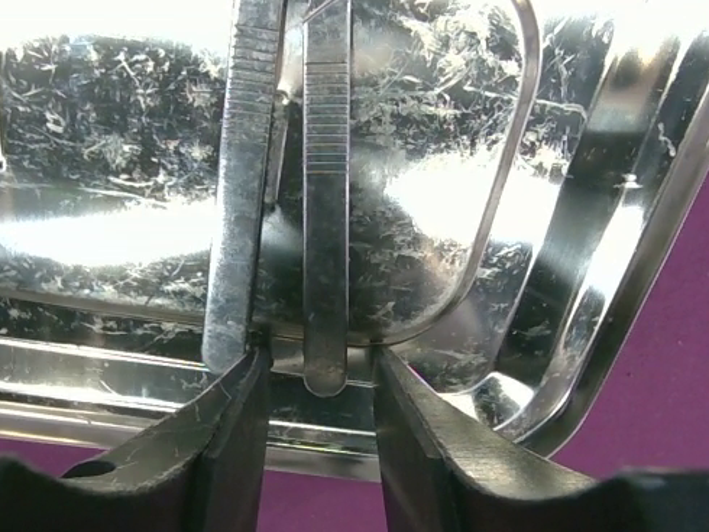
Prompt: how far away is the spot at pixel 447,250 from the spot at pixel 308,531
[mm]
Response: About 101mm.

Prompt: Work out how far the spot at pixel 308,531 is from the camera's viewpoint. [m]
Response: About 0.174m.

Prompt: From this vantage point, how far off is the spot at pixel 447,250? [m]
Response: About 0.138m.

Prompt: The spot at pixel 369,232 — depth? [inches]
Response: About 5.3in.

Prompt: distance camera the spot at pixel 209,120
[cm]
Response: About 12.1cm.

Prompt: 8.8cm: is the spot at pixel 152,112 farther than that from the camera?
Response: Yes.

